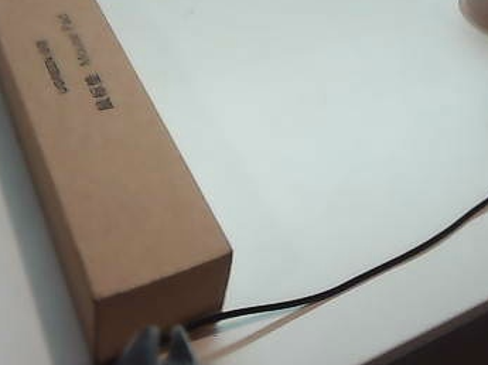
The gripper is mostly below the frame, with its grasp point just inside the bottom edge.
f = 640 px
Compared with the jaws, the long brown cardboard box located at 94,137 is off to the left.
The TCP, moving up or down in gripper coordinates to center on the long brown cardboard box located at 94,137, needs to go 100mm down.
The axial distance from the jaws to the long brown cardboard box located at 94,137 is 213mm.
